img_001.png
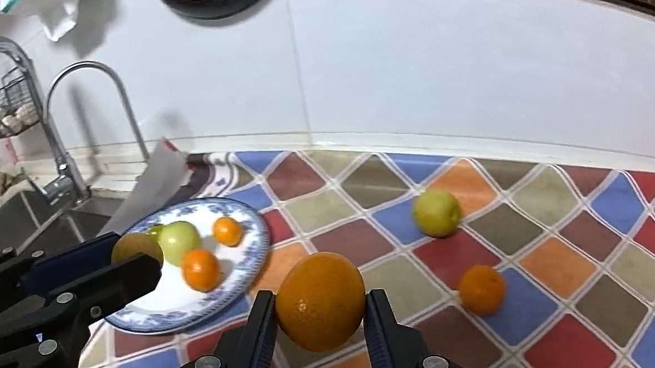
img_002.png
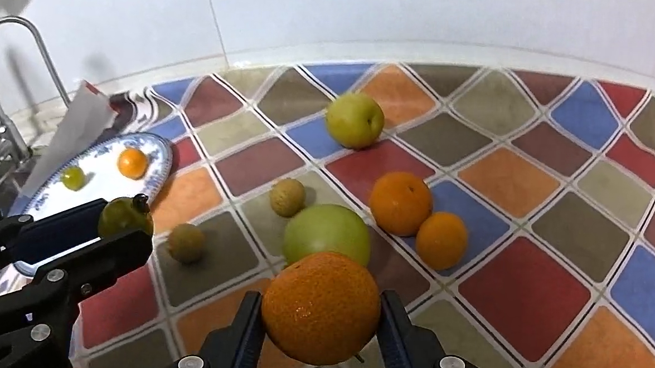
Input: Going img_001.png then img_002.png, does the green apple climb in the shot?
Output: Yes
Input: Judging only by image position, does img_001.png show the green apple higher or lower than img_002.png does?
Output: Lower
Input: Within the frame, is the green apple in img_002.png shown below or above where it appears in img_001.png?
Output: Above
